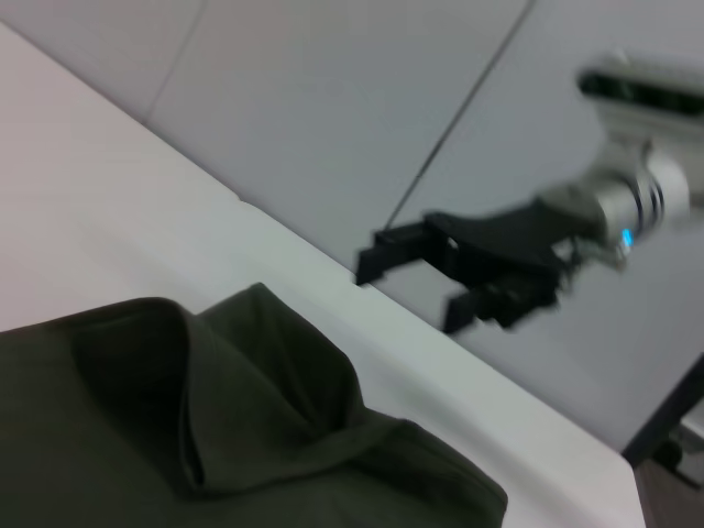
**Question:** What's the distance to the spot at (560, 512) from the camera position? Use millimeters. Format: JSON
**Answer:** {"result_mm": 546}

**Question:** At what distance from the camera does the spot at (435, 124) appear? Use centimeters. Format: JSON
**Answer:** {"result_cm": 80.4}

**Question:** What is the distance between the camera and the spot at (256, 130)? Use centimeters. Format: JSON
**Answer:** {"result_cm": 88.3}

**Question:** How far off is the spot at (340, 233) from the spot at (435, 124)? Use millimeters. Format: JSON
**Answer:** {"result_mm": 179}

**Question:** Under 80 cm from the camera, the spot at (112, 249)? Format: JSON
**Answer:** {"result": true}

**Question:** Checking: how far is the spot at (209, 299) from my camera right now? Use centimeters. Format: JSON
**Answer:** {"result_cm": 54.8}

